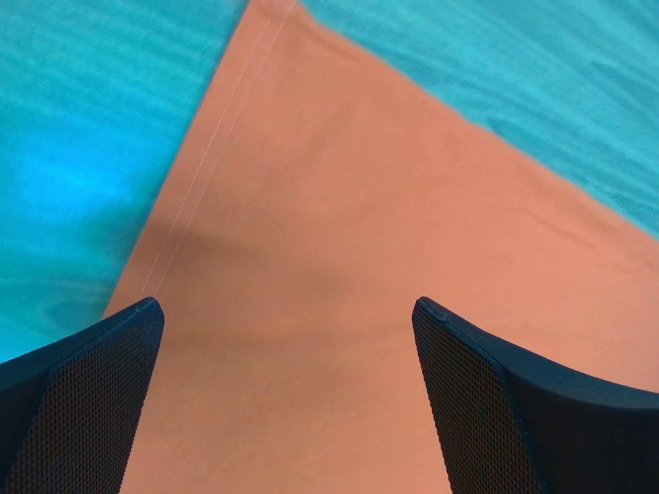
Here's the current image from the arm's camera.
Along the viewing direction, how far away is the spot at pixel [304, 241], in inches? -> 9.0
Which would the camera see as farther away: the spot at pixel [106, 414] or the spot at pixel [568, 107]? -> spot at pixel [568, 107]
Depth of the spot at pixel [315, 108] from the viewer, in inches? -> 8.9
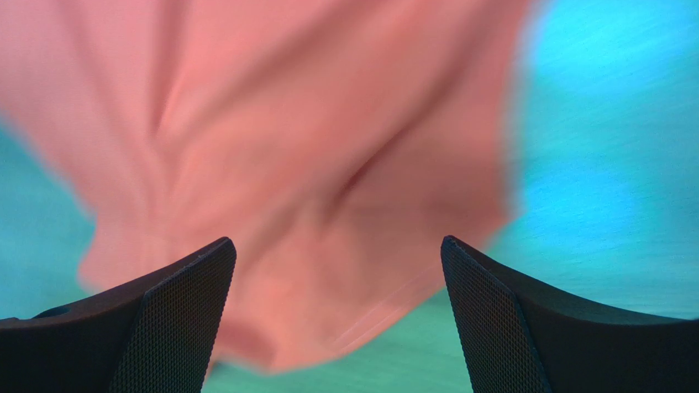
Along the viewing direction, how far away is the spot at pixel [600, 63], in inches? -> 5.8
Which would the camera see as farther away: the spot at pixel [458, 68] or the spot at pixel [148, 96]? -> spot at pixel [148, 96]
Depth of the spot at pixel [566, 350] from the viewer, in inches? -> 2.5
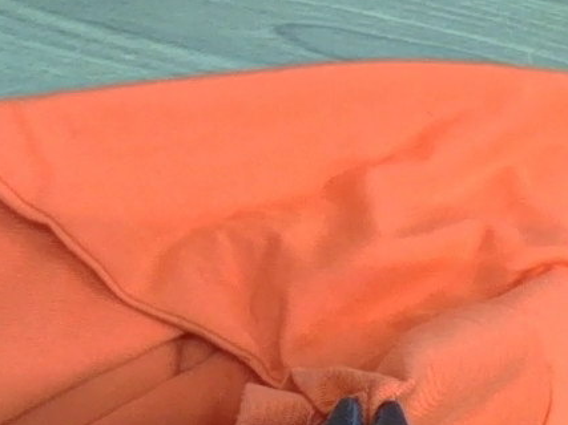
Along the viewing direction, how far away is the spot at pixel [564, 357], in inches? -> 12.6
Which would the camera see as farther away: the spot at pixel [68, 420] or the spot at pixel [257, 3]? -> spot at pixel [257, 3]
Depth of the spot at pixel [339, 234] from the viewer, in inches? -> 12.0
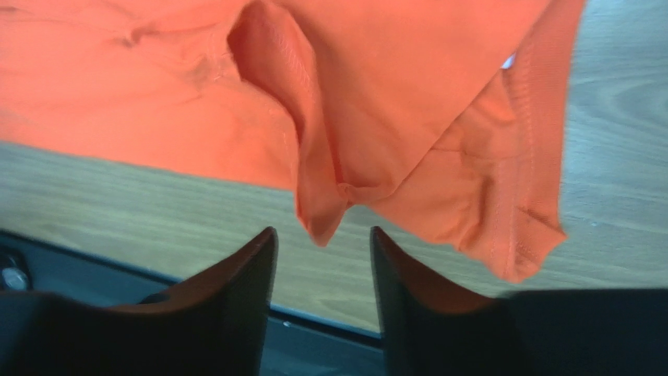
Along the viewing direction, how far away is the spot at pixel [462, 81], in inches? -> 6.9
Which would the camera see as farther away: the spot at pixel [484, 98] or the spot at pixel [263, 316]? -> spot at pixel [484, 98]
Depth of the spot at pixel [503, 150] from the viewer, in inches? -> 7.2
